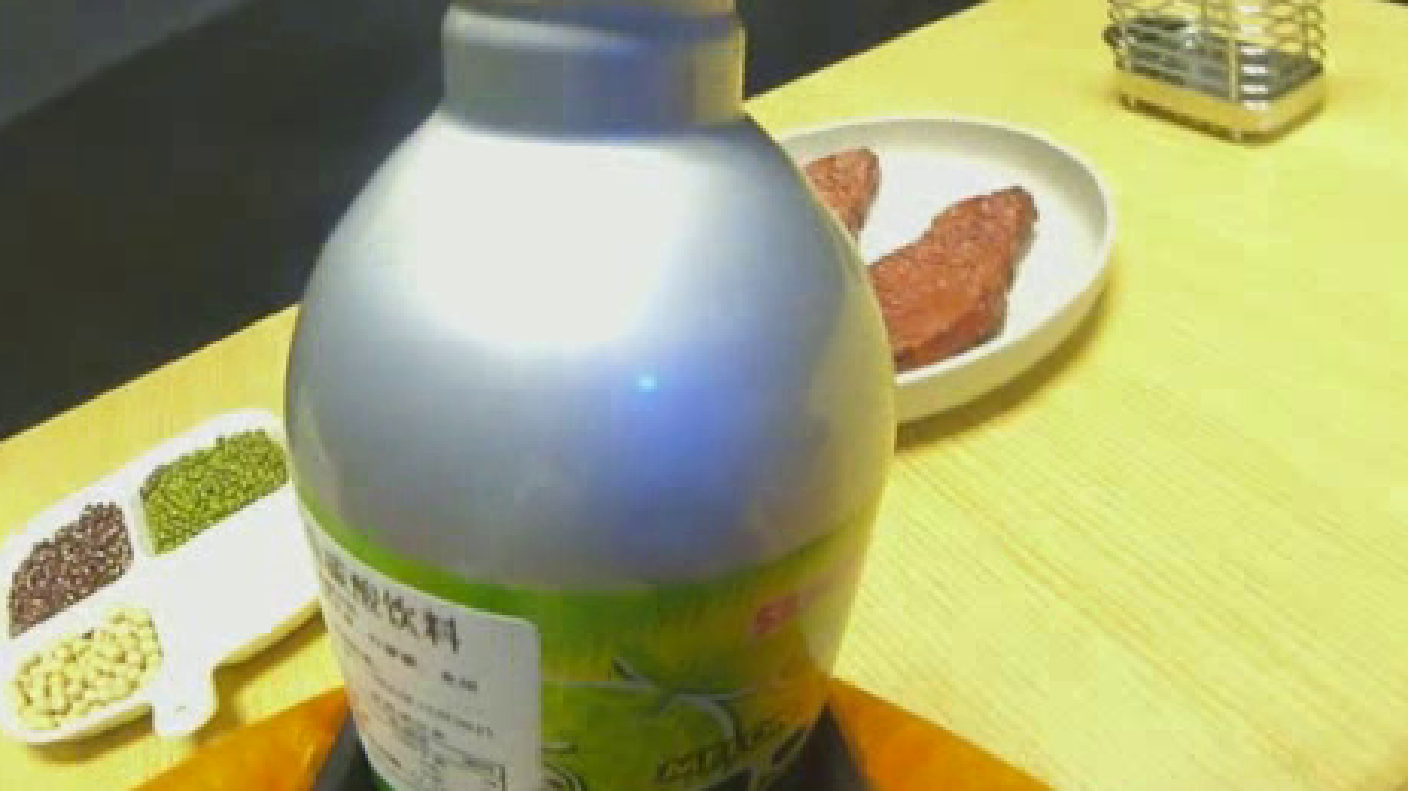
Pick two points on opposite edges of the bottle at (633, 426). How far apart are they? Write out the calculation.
True size ≈ 5.6 cm
Opposite edges: (287, 369), (884, 468)
Size in pixels = √((884 - 287)² + (468 - 369)²) = 605 px
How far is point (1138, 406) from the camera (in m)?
0.25
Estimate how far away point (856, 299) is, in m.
0.09
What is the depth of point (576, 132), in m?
0.08
